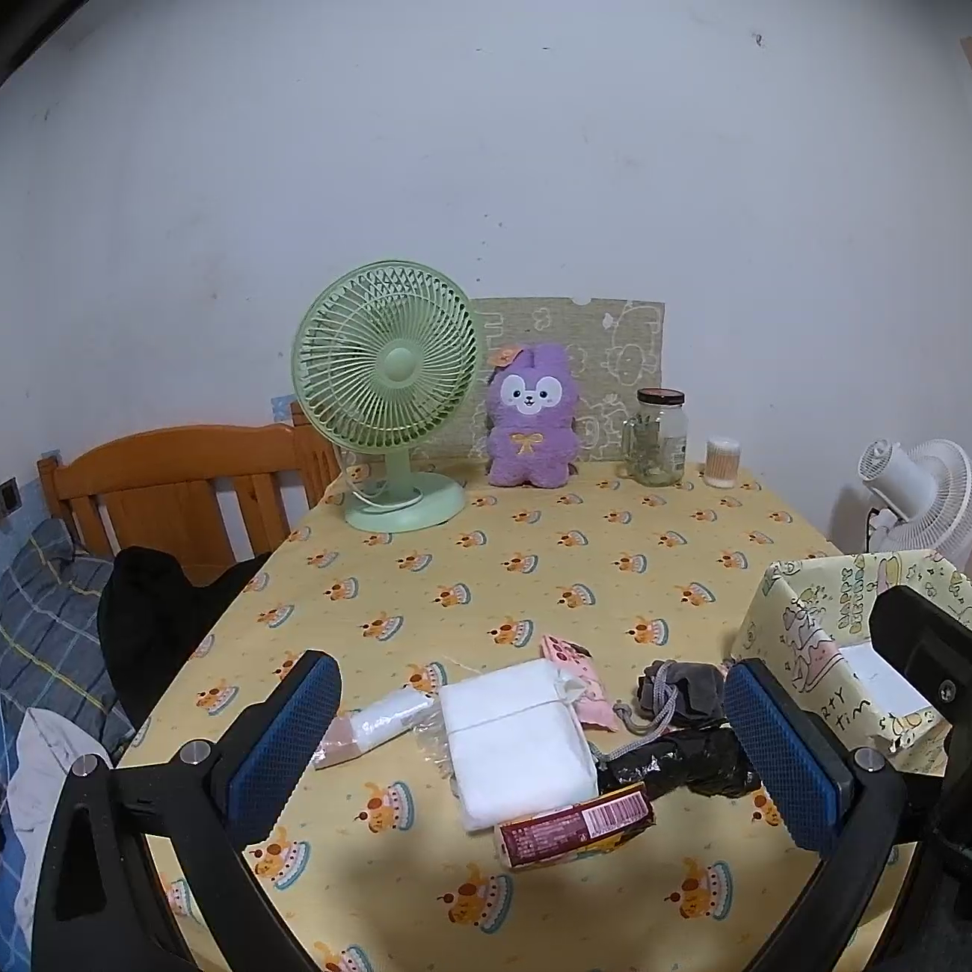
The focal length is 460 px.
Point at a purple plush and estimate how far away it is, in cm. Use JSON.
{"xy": [531, 417], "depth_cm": 65.3}
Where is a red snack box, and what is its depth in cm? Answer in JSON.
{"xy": [576, 823], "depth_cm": 17.7}
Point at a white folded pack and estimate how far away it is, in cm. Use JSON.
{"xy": [517, 739], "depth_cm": 22.2}
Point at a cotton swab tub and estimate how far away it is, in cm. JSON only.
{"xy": [723, 463], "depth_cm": 66.9}
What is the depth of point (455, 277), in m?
0.65
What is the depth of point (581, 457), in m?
0.79
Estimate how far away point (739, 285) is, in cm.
65.9
